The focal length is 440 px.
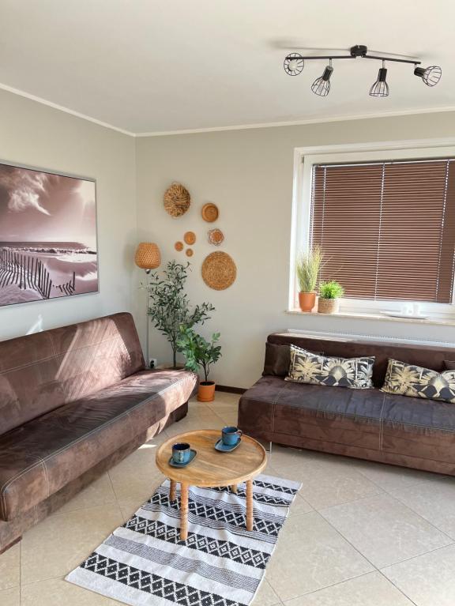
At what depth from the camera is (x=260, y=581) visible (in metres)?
1.95

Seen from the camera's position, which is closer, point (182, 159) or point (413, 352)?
point (413, 352)

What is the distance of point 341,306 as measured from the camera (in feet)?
13.2

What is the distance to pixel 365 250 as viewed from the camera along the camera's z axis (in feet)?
12.8

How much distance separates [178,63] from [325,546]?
2724 mm

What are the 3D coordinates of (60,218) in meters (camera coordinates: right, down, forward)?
(-1.32, -0.67, 3.48)

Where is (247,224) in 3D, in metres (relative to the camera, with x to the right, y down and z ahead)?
(0.19, -0.72, 4.06)

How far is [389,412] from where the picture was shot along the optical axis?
2.86 m

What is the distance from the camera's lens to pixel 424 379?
10.2ft

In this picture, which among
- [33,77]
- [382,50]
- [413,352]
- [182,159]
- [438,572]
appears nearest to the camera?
[438,572]

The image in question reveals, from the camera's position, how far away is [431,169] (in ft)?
11.8

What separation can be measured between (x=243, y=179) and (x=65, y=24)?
2138 mm

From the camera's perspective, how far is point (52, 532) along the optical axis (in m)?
2.28

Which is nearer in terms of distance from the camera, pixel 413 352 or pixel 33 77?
pixel 33 77

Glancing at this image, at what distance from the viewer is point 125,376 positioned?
141 inches

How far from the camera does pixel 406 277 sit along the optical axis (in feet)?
12.4

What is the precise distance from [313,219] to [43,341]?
2.52m

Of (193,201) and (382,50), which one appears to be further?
(193,201)

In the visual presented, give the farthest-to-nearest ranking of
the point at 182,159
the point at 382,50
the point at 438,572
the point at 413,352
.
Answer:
the point at 182,159
the point at 413,352
the point at 382,50
the point at 438,572

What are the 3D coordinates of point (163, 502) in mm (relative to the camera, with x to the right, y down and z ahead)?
(-370, 1143, 2530)

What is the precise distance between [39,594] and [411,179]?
3711 millimetres

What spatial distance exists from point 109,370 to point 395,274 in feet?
8.27

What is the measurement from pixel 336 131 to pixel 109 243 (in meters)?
2.23
